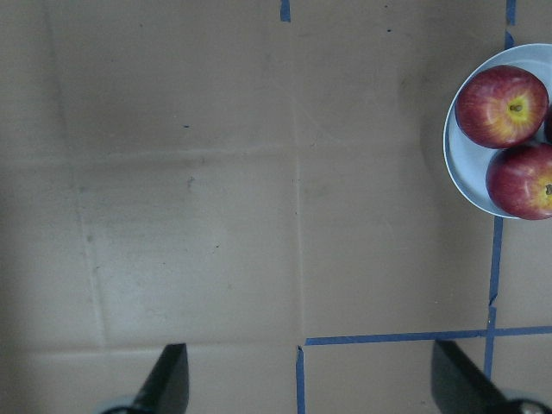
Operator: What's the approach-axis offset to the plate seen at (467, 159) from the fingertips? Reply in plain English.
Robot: Ignoring sideways offset, the plate seen at (467, 159) is ahead of the fingertips along the approach axis by 11.3 inches.
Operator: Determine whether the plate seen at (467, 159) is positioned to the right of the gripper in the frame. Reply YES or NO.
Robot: YES
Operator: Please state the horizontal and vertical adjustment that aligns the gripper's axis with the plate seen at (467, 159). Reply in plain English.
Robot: To center the plate seen at (467, 159) on the tool axis, the gripper moves 7.5 inches right and 3.2 inches up.
